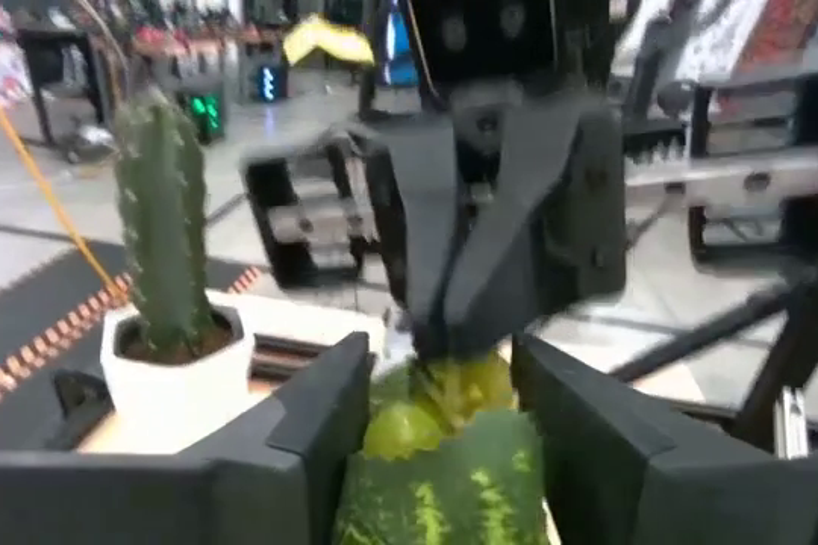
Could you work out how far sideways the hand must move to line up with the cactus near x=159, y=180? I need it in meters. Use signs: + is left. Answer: 0.186
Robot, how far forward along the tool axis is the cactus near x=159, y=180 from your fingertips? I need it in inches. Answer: 10.6
